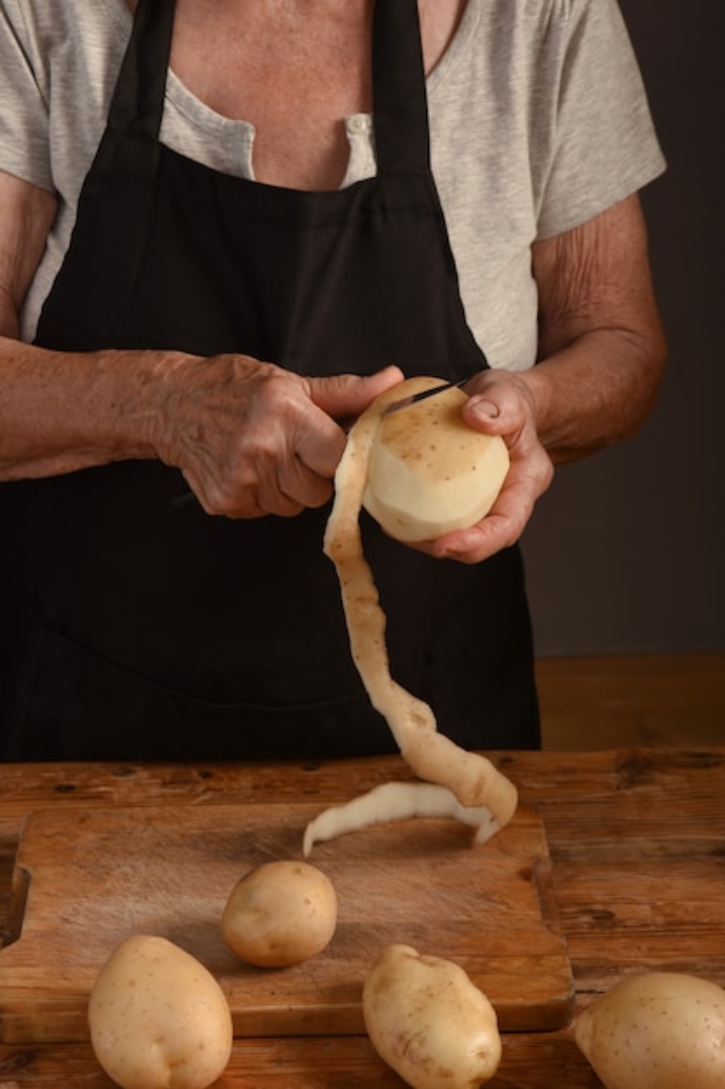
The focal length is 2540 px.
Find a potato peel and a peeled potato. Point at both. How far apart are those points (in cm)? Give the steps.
Potato peel: at (372, 644), depth ≈ 153.8 cm
Peeled potato: at (432, 467), depth ≈ 147.7 cm
Difference in the image plane ≈ 11.1 cm
Depth difference = 153.8 - 147.7 = 6.1 cm
Straight-line distance = √(difference in the image plane² + depth difference²) = √(11.1² + 6.1²) = 12.7 cm
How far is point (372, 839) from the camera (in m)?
1.581
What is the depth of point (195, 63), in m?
1.722
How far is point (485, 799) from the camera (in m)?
1.568
